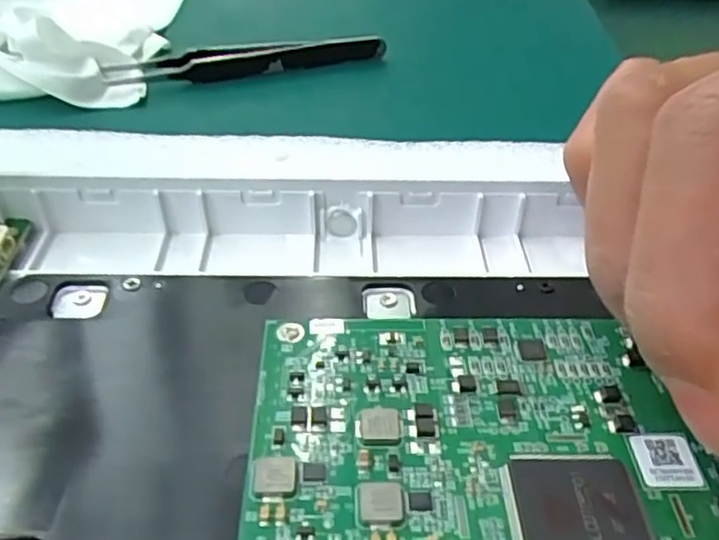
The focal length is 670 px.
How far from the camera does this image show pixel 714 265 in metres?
0.092

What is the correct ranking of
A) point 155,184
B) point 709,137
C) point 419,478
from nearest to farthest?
1. point 709,137
2. point 419,478
3. point 155,184

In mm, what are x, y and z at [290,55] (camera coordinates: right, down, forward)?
(-29, -90, 279)

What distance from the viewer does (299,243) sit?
17.9 centimetres

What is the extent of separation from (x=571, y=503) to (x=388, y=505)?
0.030 m

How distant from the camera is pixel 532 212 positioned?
0.573 ft

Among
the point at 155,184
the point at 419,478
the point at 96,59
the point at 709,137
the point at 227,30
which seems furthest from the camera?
the point at 227,30

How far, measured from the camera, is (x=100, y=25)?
1.233ft

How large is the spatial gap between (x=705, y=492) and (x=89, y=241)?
5.99 inches

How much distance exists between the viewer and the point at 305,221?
0.175 meters

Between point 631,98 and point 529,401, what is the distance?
2.24 inches

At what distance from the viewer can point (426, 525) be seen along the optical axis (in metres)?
0.106

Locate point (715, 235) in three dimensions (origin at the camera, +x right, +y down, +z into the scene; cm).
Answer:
(4.9, -0.5, 9.1)

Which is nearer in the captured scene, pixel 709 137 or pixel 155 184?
pixel 709 137

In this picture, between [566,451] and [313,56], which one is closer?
[566,451]

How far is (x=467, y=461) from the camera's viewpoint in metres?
0.115

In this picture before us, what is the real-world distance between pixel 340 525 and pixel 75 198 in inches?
4.40

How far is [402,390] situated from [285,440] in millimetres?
24

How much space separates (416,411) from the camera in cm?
12.3

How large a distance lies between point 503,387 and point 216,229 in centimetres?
8.8

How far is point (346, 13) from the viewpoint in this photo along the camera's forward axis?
1.740ft

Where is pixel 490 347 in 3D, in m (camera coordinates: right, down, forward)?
(0.027, 0.016, 0.135)
